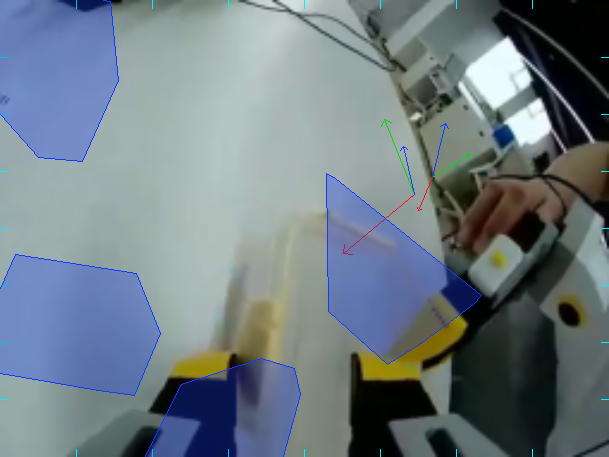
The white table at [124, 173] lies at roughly 16.1 centimetres from the camera.
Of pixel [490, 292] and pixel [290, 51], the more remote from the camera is pixel [290, 51].
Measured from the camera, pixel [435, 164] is 232.9 centimetres away.
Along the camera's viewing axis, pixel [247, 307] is 17.8 centimetres out.
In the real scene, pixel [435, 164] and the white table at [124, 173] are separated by 265.6 centimetres, point to point.
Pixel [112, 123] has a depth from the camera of 16.6 centimetres.
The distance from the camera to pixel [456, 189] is 224.8 centimetres.
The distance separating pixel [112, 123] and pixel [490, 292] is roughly 28.8 centimetres.
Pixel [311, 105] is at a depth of 32.1 centimetres.
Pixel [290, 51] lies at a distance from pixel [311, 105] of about 13.8 centimetres.
